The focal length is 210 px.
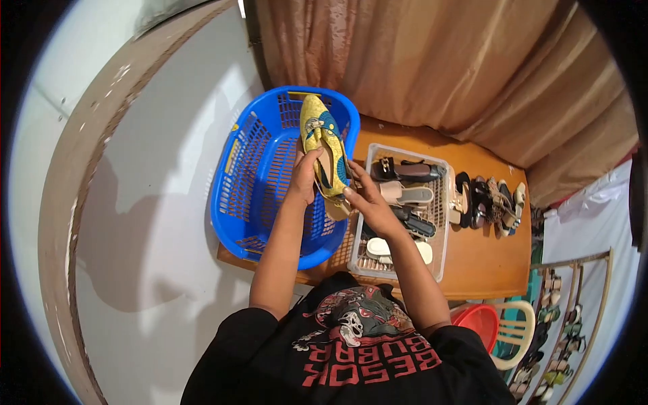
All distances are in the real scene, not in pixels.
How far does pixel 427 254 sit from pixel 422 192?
0.213 m

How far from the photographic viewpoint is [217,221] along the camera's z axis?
53.3 cm

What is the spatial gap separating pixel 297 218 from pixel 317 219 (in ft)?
1.170

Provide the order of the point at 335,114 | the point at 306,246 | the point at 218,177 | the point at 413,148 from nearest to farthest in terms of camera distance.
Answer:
the point at 218,177 → the point at 335,114 → the point at 306,246 → the point at 413,148

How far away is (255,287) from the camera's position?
377 mm

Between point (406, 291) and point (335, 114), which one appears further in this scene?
point (335, 114)

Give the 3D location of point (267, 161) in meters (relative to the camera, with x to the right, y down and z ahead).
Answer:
(-0.248, -0.158, 0.807)

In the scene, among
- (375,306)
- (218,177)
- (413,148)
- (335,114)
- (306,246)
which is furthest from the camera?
(413,148)

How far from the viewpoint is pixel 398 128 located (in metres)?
0.886

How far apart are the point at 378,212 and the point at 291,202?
16.4 cm

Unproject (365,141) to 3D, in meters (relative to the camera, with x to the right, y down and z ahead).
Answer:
(0.162, -0.264, 0.900)

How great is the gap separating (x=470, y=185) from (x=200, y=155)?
106.7 centimetres

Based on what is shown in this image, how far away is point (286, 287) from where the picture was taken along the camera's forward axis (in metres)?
0.386

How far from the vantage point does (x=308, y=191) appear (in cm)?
40.9

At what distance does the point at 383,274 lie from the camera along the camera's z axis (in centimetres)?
60.2

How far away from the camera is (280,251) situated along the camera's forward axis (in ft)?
1.271

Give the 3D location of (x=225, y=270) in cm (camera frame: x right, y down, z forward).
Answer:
(-49.0, 33.5, 85.9)

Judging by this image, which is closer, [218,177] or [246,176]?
[218,177]

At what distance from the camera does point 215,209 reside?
1.775ft

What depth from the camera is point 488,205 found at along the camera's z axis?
29.46 inches

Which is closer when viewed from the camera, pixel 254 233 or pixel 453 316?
pixel 254 233

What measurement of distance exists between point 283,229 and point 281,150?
52.2 cm

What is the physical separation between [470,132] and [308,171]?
0.815 meters
